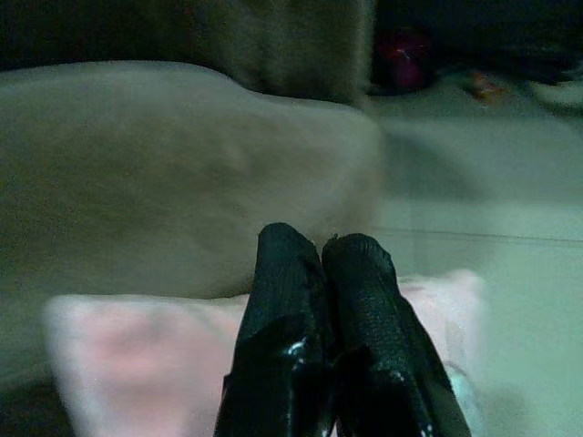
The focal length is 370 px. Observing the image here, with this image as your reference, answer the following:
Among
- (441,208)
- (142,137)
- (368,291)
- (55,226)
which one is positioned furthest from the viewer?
(441,208)

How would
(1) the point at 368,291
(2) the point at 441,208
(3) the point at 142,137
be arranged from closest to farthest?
(1) the point at 368,291 → (3) the point at 142,137 → (2) the point at 441,208

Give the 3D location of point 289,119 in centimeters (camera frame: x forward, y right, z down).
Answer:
(32.0, -0.1, -8.2)

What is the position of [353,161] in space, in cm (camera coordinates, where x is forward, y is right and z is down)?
(29.6, 5.0, -4.3)

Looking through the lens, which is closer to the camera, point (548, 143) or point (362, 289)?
point (362, 289)

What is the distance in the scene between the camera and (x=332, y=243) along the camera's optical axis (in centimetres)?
8.6

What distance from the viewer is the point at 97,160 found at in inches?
10.26

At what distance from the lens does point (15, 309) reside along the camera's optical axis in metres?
0.186

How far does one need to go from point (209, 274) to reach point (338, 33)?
0.235 m

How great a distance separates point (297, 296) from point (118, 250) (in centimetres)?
17.6

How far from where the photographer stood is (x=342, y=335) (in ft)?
0.206

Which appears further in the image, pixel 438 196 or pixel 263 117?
pixel 438 196

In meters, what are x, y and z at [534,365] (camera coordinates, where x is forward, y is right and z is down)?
(0.485, 0.318, 0.196)

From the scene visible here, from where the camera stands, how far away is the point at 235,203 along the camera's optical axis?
0.238m

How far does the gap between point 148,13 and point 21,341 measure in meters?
0.484

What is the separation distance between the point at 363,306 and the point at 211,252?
6.40 inches

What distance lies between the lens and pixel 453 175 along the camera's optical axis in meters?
0.855

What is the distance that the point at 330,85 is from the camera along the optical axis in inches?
13.90

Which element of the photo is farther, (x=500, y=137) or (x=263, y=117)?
(x=500, y=137)

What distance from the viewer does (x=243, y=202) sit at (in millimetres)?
239

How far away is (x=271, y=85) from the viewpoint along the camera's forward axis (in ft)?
1.215

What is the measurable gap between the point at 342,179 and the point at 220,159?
0.090m

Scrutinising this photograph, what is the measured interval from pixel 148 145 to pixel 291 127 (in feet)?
0.370
